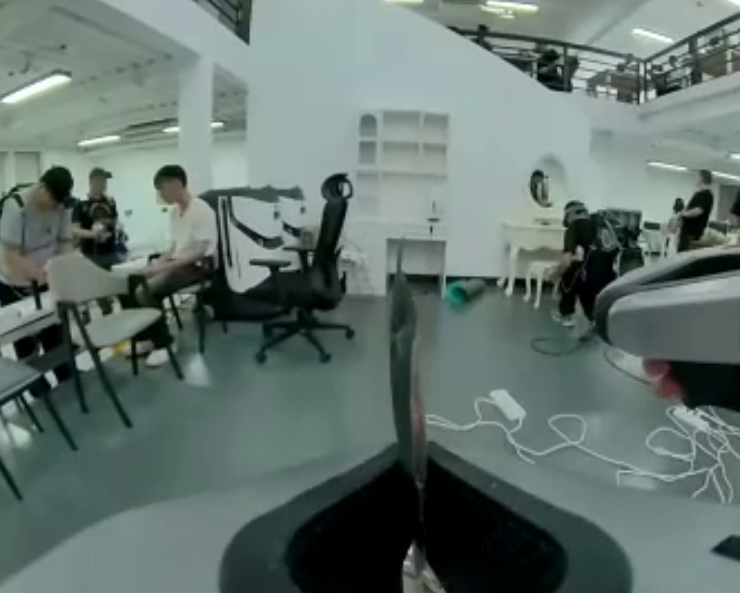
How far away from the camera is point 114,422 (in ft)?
5.335

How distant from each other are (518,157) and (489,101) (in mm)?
771

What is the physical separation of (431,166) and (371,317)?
196.1 centimetres

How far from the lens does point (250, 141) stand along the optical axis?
3886 millimetres

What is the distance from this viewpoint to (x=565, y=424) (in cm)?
154.5

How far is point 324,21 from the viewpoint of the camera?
133.89 inches

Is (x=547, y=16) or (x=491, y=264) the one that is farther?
(x=547, y=16)

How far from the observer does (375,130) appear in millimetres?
3636

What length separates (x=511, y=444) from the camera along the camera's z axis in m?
1.463

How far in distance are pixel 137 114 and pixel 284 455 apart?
23.202 feet

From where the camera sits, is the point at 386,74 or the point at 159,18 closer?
the point at 159,18

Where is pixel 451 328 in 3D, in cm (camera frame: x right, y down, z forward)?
(69.8, 28.4, 283.5)

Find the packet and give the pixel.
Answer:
(404, 362)

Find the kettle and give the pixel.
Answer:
(429, 587)

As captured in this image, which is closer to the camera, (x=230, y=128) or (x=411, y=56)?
(x=411, y=56)

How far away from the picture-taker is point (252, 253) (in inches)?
114.70

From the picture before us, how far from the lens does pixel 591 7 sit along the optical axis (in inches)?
208.26

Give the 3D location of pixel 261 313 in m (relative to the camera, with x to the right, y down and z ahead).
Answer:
(-0.983, 0.154, 3.033)

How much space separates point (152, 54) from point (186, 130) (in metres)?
1.367
